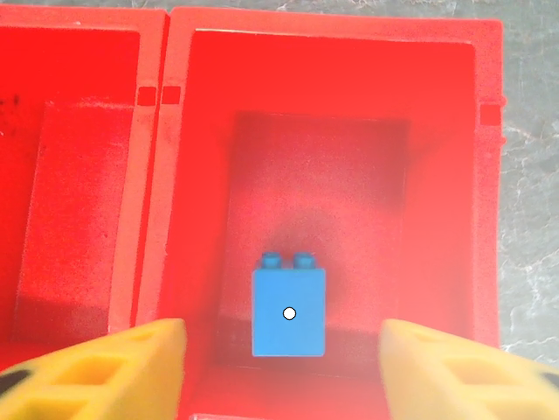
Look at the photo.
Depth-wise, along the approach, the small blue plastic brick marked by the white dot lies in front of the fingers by 4.3 centimeters.
